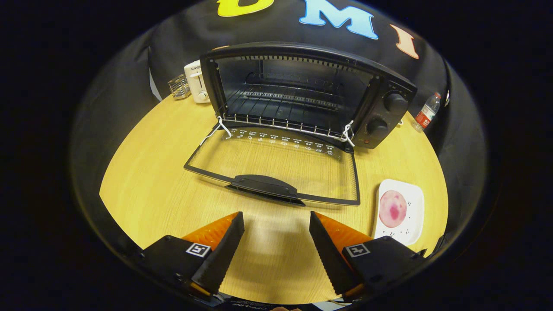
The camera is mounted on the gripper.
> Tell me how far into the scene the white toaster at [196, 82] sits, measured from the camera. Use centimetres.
It's 26.9cm away.
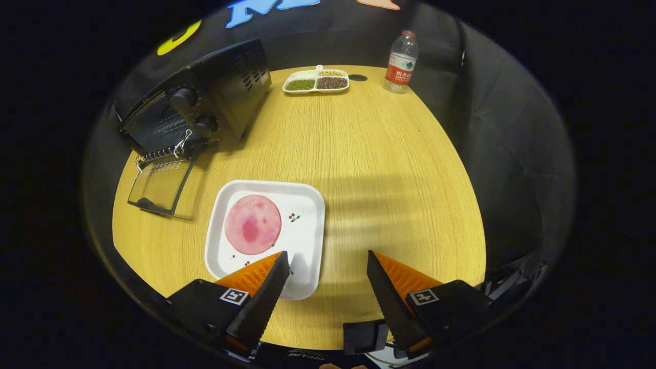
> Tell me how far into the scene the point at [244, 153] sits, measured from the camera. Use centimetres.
It's 24.8cm away.
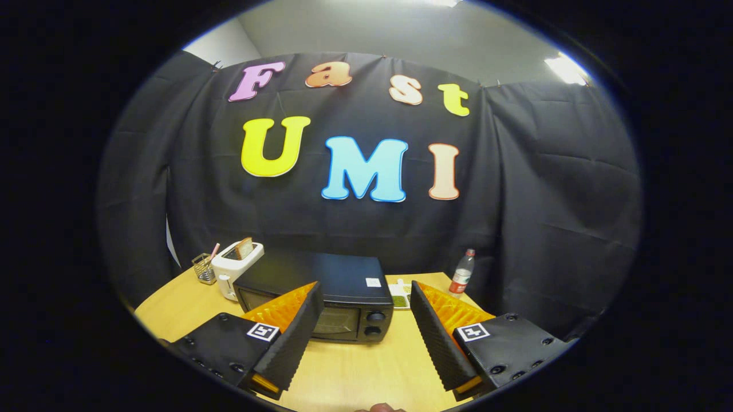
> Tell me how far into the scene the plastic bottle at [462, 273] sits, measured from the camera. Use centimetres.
It's 54.6cm away.
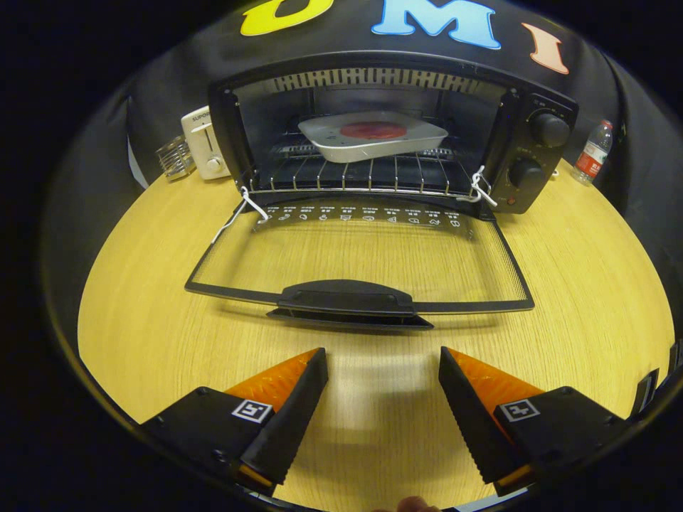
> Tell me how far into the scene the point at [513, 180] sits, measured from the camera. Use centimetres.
It's 16.0cm away.
